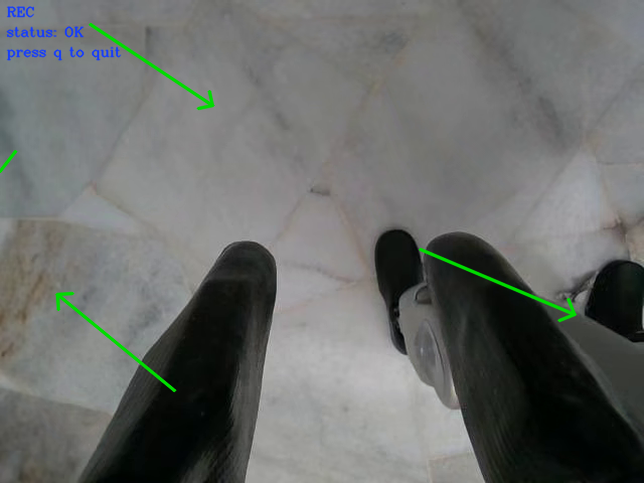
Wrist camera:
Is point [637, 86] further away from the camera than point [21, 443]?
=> no
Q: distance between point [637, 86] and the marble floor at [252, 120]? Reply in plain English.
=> The distance is about 60.8 centimeters.
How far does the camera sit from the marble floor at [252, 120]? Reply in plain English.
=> That's 68.9 centimeters.
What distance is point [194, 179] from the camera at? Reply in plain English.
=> The depth is 70.8 centimeters.
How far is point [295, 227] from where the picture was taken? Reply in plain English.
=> About 68.5 centimeters from the camera.
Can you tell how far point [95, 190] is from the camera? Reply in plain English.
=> The depth is 72.4 centimeters.
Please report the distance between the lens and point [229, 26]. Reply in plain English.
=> Close to 68.8 centimeters.
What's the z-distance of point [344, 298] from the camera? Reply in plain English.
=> Point [344, 298] sits about 67.9 centimeters away.
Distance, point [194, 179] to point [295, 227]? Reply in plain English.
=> Looks like 19.9 centimeters.
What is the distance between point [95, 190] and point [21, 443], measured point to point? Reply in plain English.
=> Around 51.8 centimeters, point to point.
